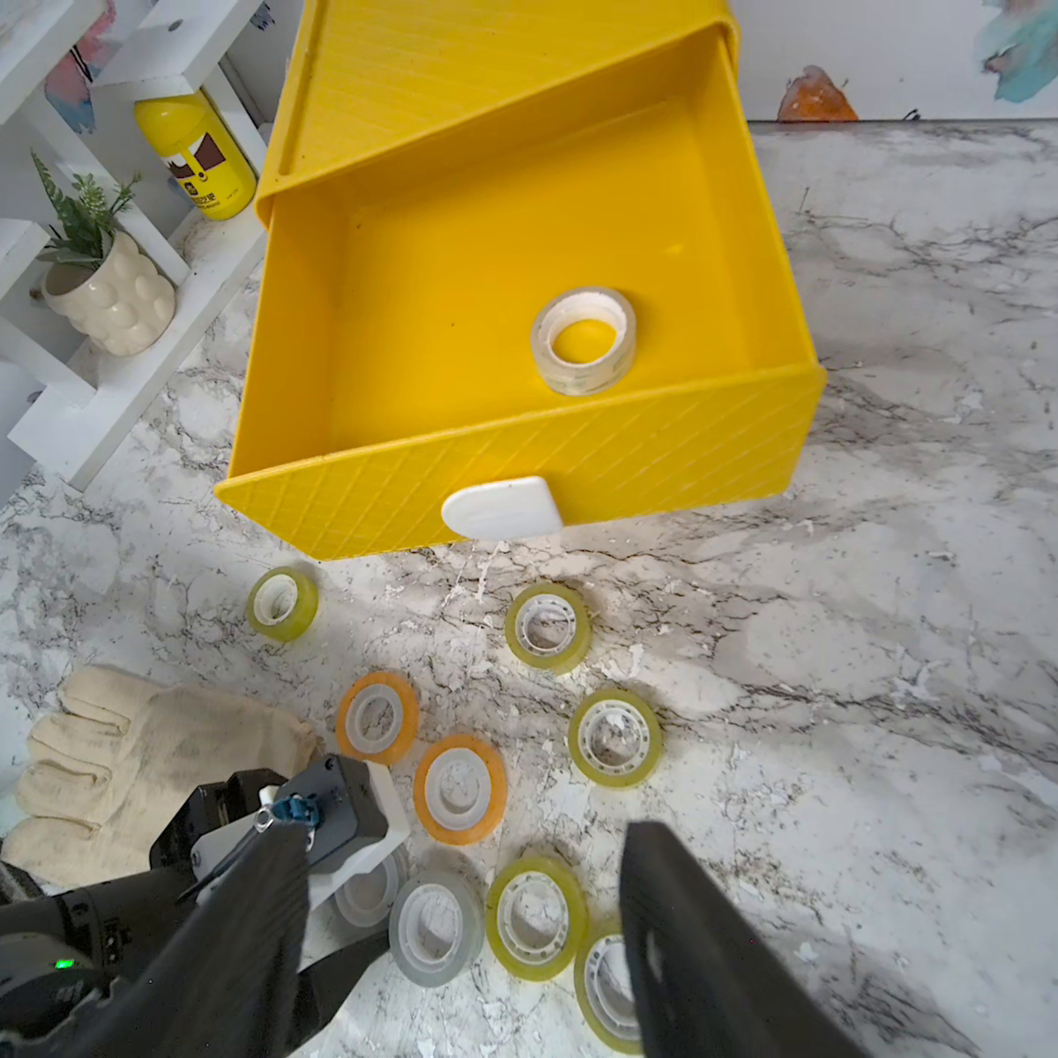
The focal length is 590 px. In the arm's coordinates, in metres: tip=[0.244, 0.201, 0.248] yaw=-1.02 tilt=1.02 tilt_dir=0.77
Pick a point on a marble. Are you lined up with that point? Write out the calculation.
Marble: at (957, 659)
Spot straight below the gripper: (615, 881)
Gap right in the image ≈ 0.171 m
Gap up in the image ≈ 0.087 m
Image right, in the arm's axes = (cos(yaw), sin(yaw)) = (cos(-1.02), sin(-1.02)) = (0.523, -0.852)
Image up, in the arm's axes = (-sin(yaw), cos(yaw)) = (0.852, 0.523)
Move = gap right × image right + gap up × image up = 0.171 × (0.523, -0.852) + 0.087 × (0.852, 0.523) = (0.164, -0.100) m
Target = tip + move = (0.244, 0.201) + (0.164, -0.100) = (0.408, 0.101) m
Length of the move = √(0.164² + (-0.100)²) = 0.192 m
Lined up (within 0.02 m)? 0.192 ≥ 0.02, so no
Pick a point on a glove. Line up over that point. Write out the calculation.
Glove: at (139, 740)
Spot straight below the gripper: (615, 881)
Gap right in the image ≈ -0.315 m
Gap up in the image ≈ 0.079 m
Image right, in the arm's axes = (cos(yaw), sin(yaw)) = (cos(-1.02), sin(-1.02)) = (0.523, -0.852)
Image up, in the arm's axes = (-sin(yaw), cos(yaw)) = (0.852, 0.523)
Move = gap right × image right + gap up × image up = -0.315 × (0.523, -0.852) + 0.079 × (0.852, 0.523) = (-0.097, 0.310) m
Target = tip + move = (0.244, 0.201) + (-0.097, 0.310) = (0.147, 0.511) m
Length of the move = √((-0.097)² + 0.310²) = 0.325 m
Lined up already (within 0.02 m)? 0.325 ≥ 0.02, so no
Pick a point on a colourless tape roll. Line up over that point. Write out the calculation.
Colourless tape roll: at (434, 916)
Spot straight below the gripper: (615, 881)
Gap right in the image ≈ -0.097 m
Gap up in the image ≈ -0.016 m
Image right, in the arm's axes = (cos(yaw), sin(yaw)) = (cos(-1.02), sin(-1.02)) = (0.523, -0.852)
Image up, in the arm's axes = (-sin(yaw), cos(yaw)) = (0.852, 0.523)
Move = gap right × image right + gap up × image up = -0.097 × (0.523, -0.852) + (-0.016) × (0.852, 0.523) = (-0.064, 0.074) m
Target = tip + move = (0.244, 0.201) + (-0.064, 0.074) = (0.180, 0.275) m
Length of the move = √((-0.064)² + 0.074²) = 0.098 m
Lined up already (within 0.02 m)? 0.098 ≥ 0.02, so no
